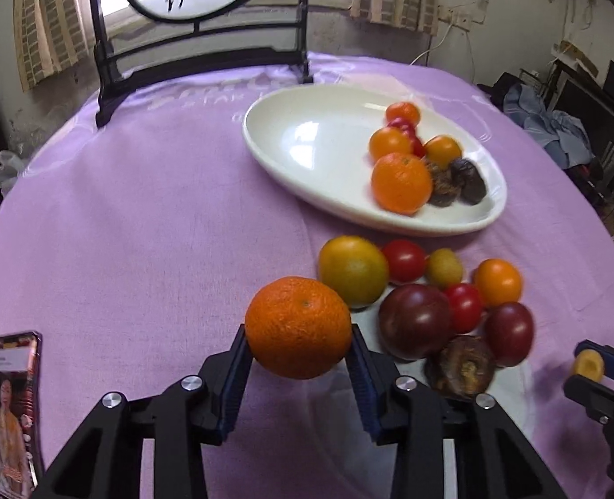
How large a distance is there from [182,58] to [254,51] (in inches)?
4.83

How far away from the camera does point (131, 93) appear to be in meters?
0.386

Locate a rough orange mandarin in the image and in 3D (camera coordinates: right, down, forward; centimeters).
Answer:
(298, 326), at (-0.3, 2.7, 9.4)

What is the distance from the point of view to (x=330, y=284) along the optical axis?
14.1 cm

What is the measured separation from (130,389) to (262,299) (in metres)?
0.098

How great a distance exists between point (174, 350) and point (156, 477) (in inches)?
4.01

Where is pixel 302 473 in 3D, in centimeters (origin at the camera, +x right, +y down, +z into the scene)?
(-0.1, 10.5, 9.6)

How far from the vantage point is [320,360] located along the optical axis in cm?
9.5

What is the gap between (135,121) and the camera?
29.1 cm

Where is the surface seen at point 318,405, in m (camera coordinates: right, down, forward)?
(0.007, 0.077, 0.120)

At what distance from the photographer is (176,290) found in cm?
15.3

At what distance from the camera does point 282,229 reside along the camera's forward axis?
186 millimetres

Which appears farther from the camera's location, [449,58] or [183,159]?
[449,58]

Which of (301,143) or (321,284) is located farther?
(301,143)

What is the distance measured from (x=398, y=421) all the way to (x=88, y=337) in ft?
0.578

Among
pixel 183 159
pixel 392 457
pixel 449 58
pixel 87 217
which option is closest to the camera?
pixel 392 457

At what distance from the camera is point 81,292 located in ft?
0.468

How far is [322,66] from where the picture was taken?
43.9 centimetres

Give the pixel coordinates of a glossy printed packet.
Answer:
[13,416]
